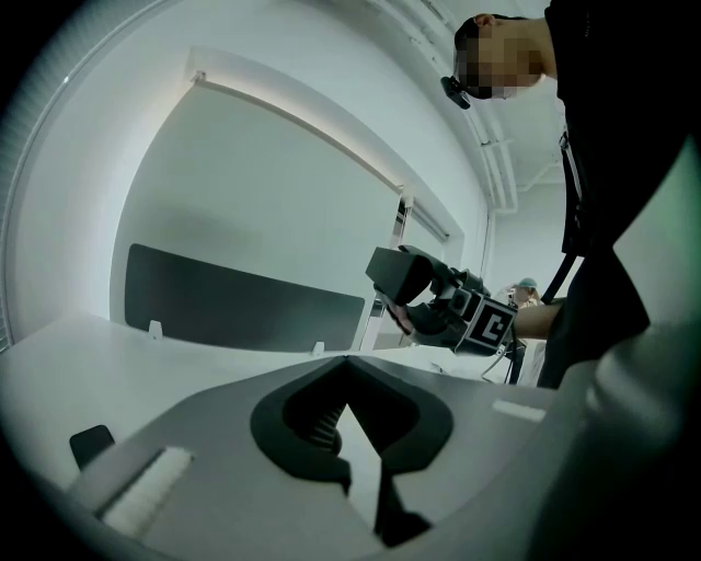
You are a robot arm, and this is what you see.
* **camera depth of the point at (412, 139):** 0.789 metres
* **the point at (380, 232) distance from lens:** 0.940 metres
* **camera-nearest of the point at (263, 228) and the point at (398, 356):** the point at (263, 228)
